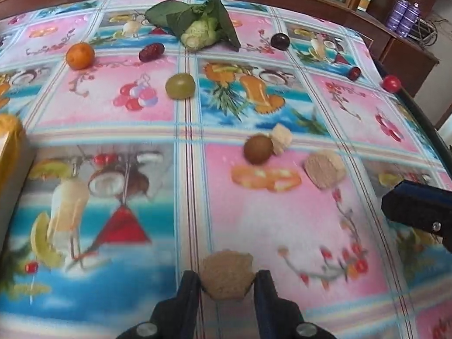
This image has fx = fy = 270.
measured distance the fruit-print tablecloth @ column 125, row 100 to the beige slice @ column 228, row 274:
17.9 cm
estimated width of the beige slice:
2.4 cm
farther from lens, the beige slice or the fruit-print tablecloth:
the fruit-print tablecloth
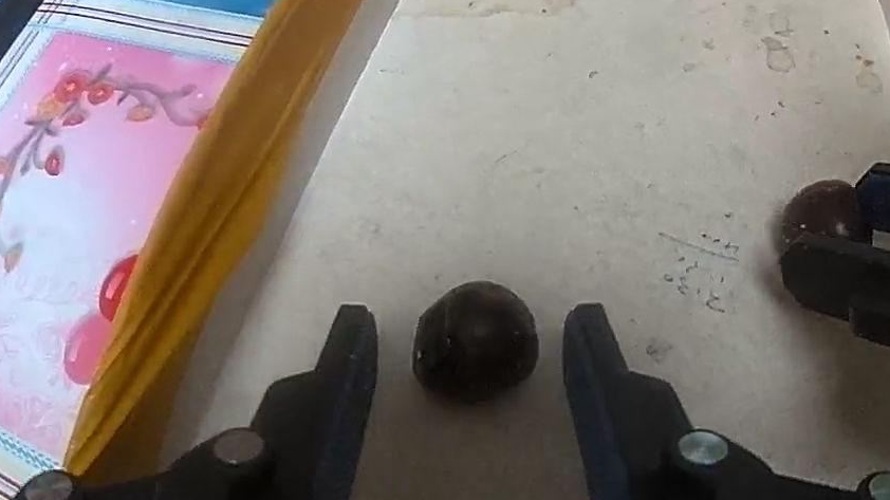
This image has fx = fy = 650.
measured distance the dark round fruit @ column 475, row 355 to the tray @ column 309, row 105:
7.2 cm
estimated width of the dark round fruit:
2.6 cm
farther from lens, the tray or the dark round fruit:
the tray
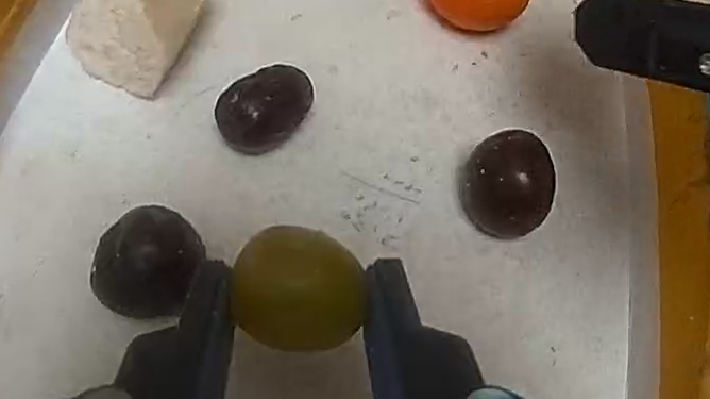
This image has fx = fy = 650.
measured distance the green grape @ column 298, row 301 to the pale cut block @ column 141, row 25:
8.2 cm
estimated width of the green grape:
2.4 cm
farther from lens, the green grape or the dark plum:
the dark plum
